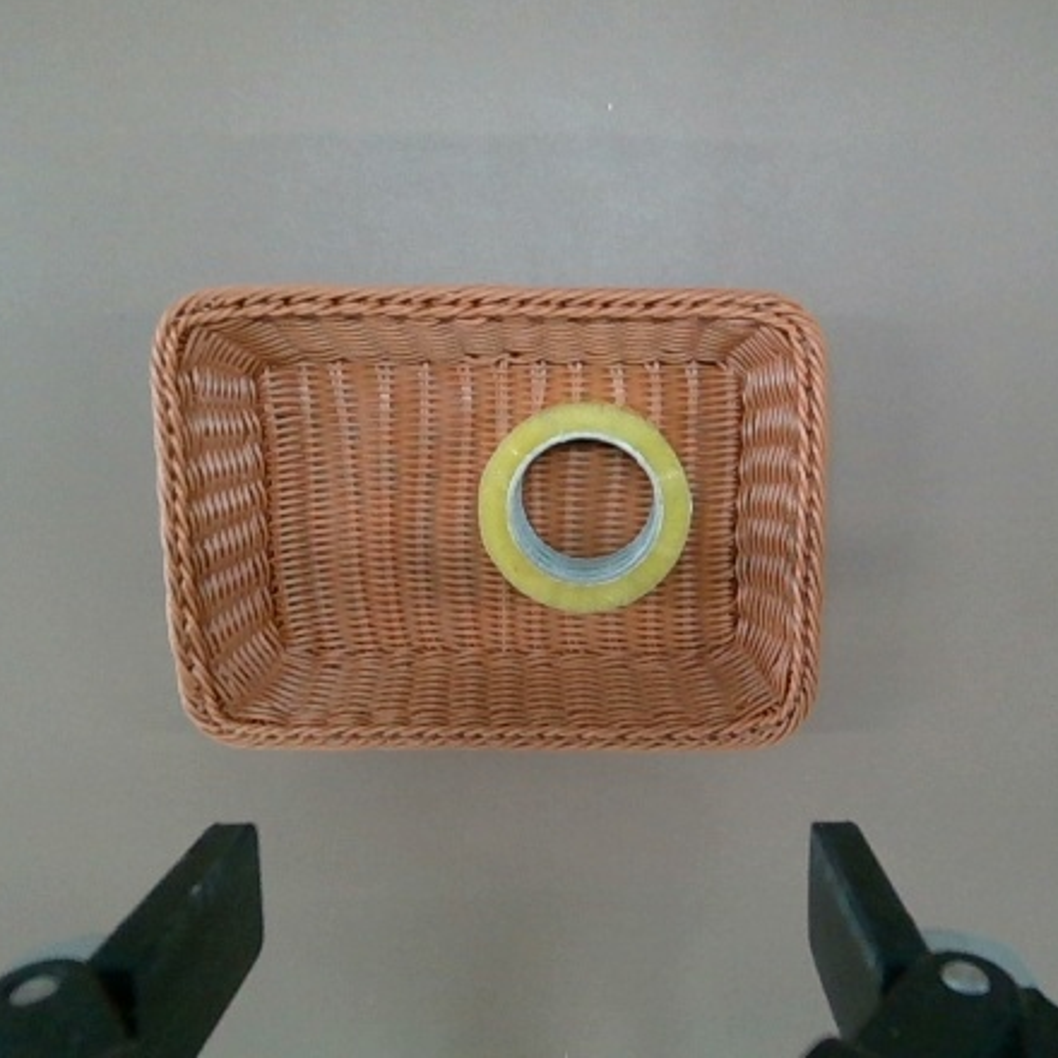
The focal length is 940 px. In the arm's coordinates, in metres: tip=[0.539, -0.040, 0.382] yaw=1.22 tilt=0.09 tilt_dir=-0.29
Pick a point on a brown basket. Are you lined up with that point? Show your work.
Brown basket: pixel (330, 419)
Where the gripper would land: (575, 481)
Offset right in the picture ~ -0.140 m
Offset up in the picture ~ 0.038 m
Picture right, in the arm's axes = (cos(yaw), sin(yaw)) = (cos(1.22), sin(1.22)) = (0.344, 0.939)
Picture up, in the arm's axes = (-sin(yaw), cos(yaw)) = (-0.939, 0.344)
Move = offset right * picture right + offset up * picture up = -0.140 * (0.344, 0.939) + 0.038 * (-0.939, 0.344) = (-0.084, -0.118) m
Target = tip + move = (0.539, -0.040) + (-0.084, -0.118) = (0.455, -0.158) m
Distance to move = sqrt((-0.084)**2 + (-0.118)**2) = 0.145 m
Lined up (within 0.02 m)? 0.145 >= 0.02, so no
